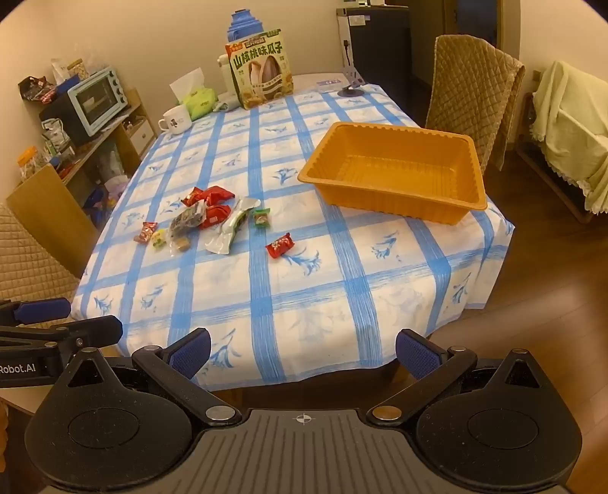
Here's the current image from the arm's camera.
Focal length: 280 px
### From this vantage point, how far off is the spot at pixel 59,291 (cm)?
Depth: 85.0 cm.

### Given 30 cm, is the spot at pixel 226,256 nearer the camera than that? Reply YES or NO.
NO

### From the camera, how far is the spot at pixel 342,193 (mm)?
About 416 mm.

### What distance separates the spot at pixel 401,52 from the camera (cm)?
100.5 cm or so.

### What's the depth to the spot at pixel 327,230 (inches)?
16.7 in, roughly.

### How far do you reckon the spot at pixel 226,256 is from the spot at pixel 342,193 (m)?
I get 0.199 m.

